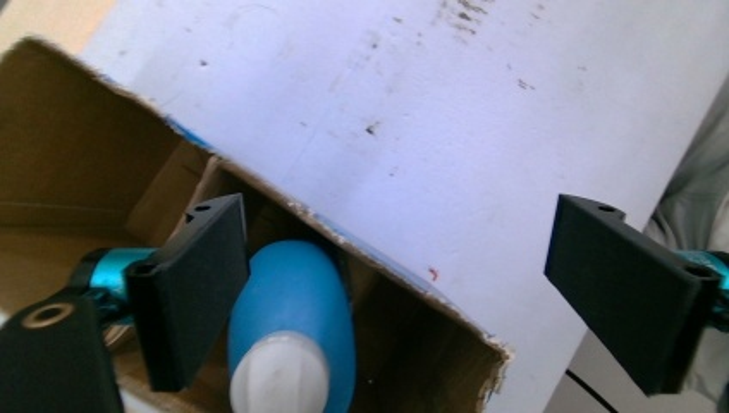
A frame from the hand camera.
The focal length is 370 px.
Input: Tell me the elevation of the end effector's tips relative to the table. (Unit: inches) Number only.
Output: 8.3
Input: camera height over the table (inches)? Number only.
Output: 12.7
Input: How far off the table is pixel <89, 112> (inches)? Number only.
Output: 4.1
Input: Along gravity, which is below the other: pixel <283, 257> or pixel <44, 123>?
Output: pixel <44, 123>
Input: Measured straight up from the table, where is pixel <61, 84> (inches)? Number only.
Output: 5.2
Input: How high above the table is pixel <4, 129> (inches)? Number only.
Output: 5.6
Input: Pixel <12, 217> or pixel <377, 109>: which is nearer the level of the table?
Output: pixel <377, 109>
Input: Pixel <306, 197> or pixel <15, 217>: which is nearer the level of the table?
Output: pixel <306, 197>
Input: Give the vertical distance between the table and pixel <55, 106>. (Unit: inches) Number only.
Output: 5.0
